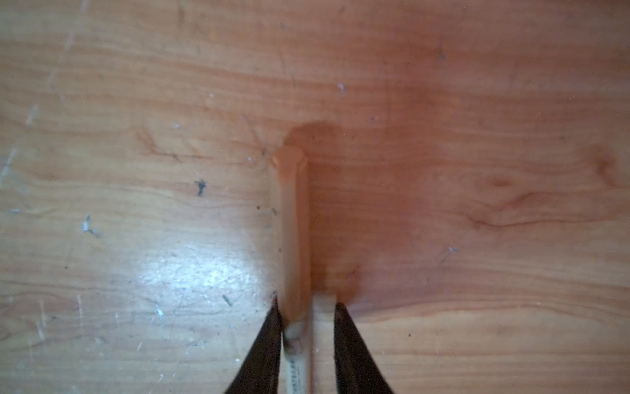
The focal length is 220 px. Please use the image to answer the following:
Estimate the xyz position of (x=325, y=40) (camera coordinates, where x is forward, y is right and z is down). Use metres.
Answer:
(0.066, 0.005, -0.042)

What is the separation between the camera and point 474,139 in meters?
0.075

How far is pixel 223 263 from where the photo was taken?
0.289 feet

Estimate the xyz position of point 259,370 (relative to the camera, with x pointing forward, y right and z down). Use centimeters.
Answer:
(6.2, -1.4, 4.8)

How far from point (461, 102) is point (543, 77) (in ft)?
0.084

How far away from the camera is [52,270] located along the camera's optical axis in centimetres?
8.9

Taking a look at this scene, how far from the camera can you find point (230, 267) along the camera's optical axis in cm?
8.9

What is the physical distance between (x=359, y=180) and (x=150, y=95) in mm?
74

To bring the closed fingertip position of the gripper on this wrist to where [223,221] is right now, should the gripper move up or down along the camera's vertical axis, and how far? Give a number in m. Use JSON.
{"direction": "up", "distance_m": 0.040}

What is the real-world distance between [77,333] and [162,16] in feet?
0.419

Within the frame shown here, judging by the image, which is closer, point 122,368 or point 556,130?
point 556,130

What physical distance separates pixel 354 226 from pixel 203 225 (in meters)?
0.057

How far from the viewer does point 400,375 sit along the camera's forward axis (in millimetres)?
107

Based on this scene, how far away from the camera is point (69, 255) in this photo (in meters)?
0.087

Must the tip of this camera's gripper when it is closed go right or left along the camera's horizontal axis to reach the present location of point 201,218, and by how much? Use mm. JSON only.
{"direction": "left", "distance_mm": 39}

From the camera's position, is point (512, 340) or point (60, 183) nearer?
point (60, 183)

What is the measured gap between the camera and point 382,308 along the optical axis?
0.095 m

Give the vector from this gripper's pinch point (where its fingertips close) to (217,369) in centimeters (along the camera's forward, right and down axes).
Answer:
(1.0, -4.2, 2.9)

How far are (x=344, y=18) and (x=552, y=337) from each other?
0.154m

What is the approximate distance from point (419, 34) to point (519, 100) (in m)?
0.039

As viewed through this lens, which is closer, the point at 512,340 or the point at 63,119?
the point at 63,119

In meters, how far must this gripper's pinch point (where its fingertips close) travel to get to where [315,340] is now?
0.015

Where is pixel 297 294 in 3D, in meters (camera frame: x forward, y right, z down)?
(0.079, -0.004, 0.035)

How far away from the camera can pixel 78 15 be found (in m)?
0.064

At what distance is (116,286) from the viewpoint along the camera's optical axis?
9.1cm
